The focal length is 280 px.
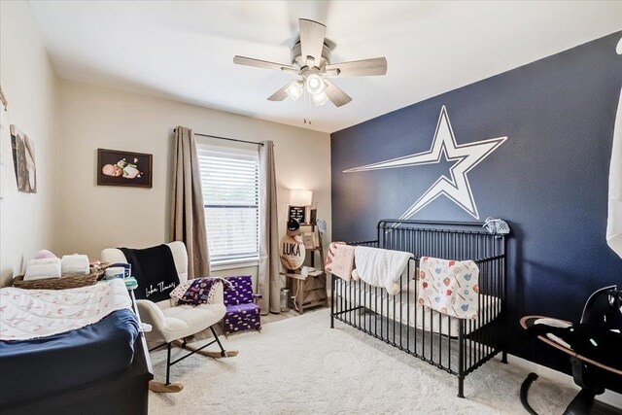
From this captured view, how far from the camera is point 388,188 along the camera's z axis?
11.4 feet

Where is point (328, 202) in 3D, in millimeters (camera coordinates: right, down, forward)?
(281, -76, 4328)

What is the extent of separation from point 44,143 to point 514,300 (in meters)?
3.93

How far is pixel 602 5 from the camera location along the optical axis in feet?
5.34

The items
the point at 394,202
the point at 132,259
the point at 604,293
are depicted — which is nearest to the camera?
the point at 604,293

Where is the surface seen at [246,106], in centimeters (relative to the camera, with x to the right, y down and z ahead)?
(-74, -116, 319)

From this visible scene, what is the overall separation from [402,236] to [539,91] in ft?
5.97

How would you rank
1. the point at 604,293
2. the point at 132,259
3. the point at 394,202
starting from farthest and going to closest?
the point at 394,202 → the point at 132,259 → the point at 604,293

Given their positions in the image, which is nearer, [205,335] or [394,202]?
[205,335]

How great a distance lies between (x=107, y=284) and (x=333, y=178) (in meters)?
3.34

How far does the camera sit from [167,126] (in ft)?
9.94

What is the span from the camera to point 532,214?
224 cm

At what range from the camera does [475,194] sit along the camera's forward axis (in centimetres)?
261

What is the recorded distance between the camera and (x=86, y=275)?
5.24 feet

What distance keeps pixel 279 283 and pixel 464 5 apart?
3.17 metres

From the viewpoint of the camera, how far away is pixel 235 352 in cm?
246

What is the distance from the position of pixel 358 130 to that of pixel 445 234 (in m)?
1.86

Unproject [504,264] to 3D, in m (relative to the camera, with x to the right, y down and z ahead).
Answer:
(1.67, 0.49, 2.38)

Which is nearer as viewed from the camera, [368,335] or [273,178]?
[368,335]

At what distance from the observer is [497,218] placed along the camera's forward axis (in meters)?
2.45

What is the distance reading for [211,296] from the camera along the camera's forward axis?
8.01 ft

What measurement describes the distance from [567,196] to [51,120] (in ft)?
13.5

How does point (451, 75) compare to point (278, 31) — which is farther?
point (451, 75)
